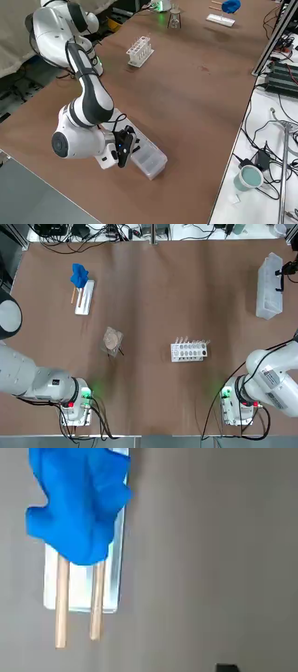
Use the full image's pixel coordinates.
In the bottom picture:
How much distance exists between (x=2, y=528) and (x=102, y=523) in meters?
0.22

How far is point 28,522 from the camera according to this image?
1.415 feet

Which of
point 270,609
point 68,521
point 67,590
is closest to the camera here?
point 68,521

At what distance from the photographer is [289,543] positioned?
625 millimetres

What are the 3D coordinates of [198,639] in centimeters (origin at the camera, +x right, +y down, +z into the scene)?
(7.1, 11.5, 64.4)

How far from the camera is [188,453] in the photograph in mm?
589

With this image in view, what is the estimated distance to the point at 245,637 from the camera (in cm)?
64.8

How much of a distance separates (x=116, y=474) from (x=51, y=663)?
0.33 metres

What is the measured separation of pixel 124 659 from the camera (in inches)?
25.31

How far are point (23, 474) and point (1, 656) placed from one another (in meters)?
0.27

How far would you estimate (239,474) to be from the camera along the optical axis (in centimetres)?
60.0

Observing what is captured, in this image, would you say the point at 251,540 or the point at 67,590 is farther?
the point at 251,540

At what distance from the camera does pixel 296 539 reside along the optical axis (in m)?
0.62

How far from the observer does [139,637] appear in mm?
637

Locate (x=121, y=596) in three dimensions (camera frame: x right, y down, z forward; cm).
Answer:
(-4.1, 5.1, 62.3)

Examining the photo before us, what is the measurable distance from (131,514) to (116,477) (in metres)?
0.15

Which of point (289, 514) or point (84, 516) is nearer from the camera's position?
point (84, 516)
